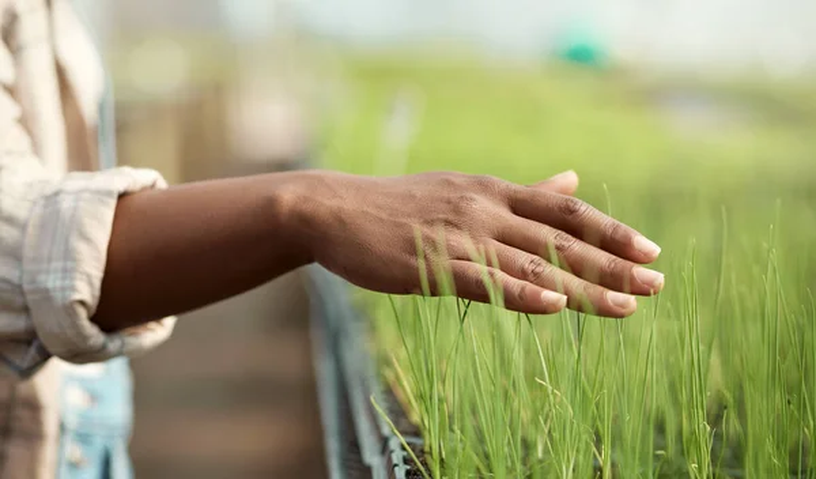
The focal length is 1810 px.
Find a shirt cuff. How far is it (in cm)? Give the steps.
Pixel: (80, 266)
Edge pixels: (79, 362), (82, 173)
Size in the image = √((82 − 79)² + (362 − 173)²) = 189 px
Physical size ≈ 10.5 cm
Depth = focal length × physical size ÷ size in the image = 1810 × 10.5 ÷ 189 = 100.6 cm
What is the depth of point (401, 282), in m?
0.95
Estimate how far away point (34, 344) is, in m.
1.03
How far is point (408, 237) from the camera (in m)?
0.95
